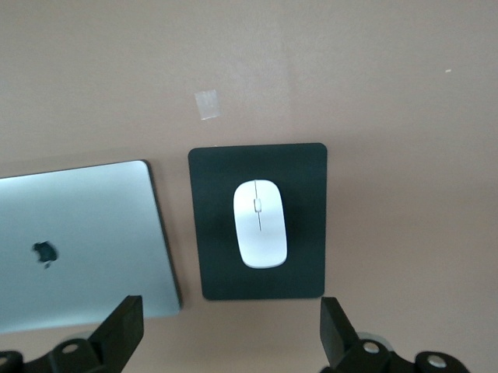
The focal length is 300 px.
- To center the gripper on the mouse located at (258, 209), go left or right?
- Right.
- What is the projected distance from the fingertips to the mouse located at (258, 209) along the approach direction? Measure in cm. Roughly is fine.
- Around 20 centimetres.
